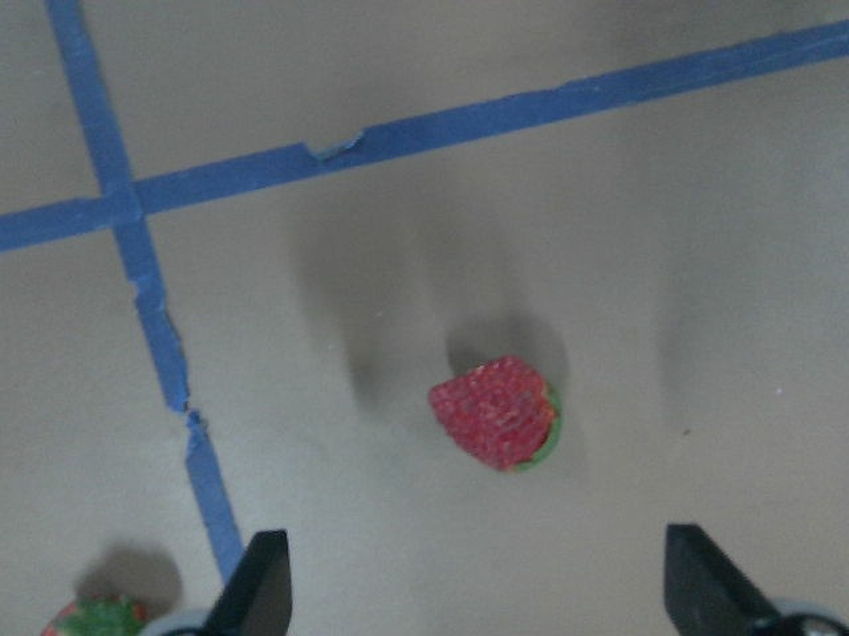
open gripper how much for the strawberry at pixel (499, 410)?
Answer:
3.1 cm
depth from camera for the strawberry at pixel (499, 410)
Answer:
16.6 cm
